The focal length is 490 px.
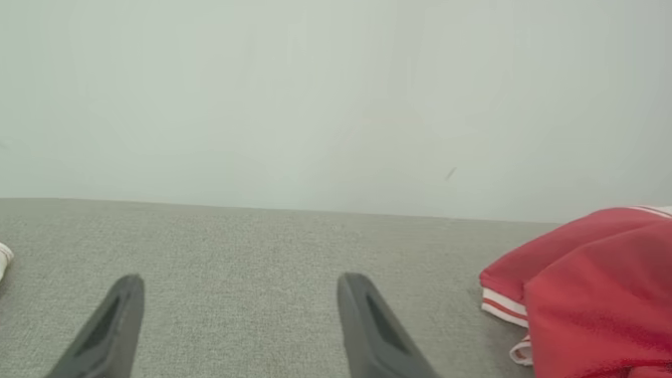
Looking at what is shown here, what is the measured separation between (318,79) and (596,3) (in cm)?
32.1

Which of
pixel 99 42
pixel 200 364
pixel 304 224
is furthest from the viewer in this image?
pixel 99 42

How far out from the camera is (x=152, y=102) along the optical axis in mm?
592

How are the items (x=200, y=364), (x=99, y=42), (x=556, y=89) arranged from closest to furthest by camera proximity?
(x=200, y=364), (x=99, y=42), (x=556, y=89)

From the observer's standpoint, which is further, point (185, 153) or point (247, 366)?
point (185, 153)

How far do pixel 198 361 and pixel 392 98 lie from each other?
462mm

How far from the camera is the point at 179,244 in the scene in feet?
1.248

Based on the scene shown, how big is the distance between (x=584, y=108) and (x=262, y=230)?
0.468 metres

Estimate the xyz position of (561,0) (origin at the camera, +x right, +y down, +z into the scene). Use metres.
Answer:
(0.247, -0.207, 0.639)

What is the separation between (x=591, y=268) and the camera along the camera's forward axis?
10.65 inches

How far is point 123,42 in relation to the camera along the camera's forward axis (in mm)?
565

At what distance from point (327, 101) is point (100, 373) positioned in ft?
1.888

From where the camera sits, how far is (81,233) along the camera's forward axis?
1.258ft

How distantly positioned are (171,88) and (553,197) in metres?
0.523

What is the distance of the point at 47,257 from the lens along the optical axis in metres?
0.342

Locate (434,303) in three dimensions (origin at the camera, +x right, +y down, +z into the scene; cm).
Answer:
(6.7, 7.9, 34.3)

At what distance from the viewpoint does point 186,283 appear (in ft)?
1.064

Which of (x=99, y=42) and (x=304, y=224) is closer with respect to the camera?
(x=304, y=224)

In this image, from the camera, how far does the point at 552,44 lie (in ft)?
2.148

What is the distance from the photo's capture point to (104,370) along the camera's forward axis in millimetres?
74

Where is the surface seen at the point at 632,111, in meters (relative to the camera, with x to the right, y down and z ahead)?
(0.362, -0.090, 0.700)

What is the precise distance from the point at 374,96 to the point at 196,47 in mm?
222

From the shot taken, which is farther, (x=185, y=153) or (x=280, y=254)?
(x=185, y=153)
